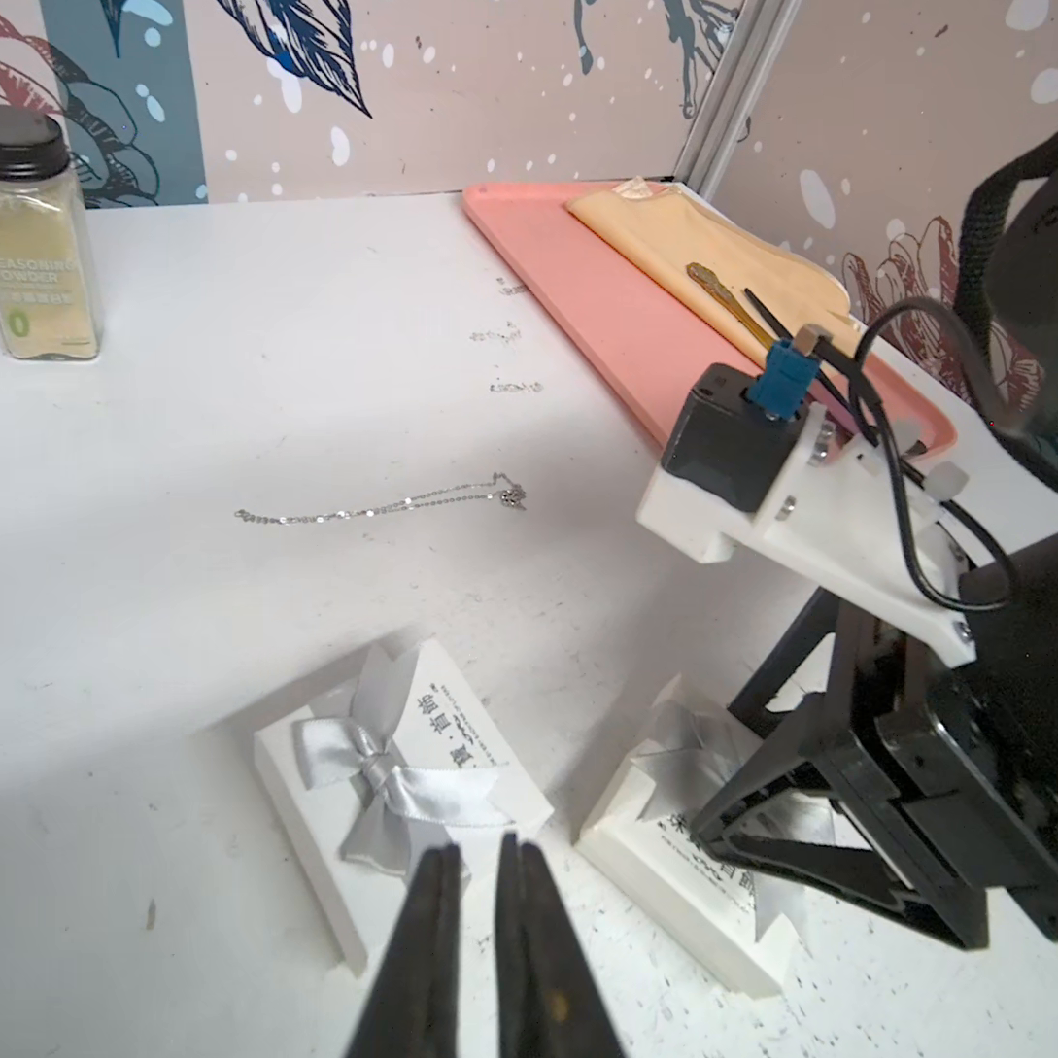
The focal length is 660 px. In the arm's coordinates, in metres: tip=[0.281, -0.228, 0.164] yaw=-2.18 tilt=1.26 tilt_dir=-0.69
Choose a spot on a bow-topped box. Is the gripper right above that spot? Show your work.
Bow-topped box: at (393, 771)
Spot straight below the gripper: (358, 1046)
Error right in the image: about -0.001 m
Error up in the image: about 0.061 m
Image right, in the arm's axes = (cos(yaw), sin(yaw)) = (cos(-2.18), sin(-2.18)) = (-0.572, -0.820)
Image up, in the arm's axes = (-sin(yaw), cos(yaw)) = (0.820, -0.572)
Move = error right * image right + error up * image up = -0.001 * (-0.572, -0.820) + 0.061 * (0.820, -0.572) = (0.051, -0.034) m
Goal = tip + move = (0.281, -0.228) + (0.051, -0.034) = (0.332, -0.262) m
Distance to move = sqrt(0.051^2 + (-0.034)^2) = 0.061 m
Lined up (within 0.02 m)? 0.061 >= 0.02, so no
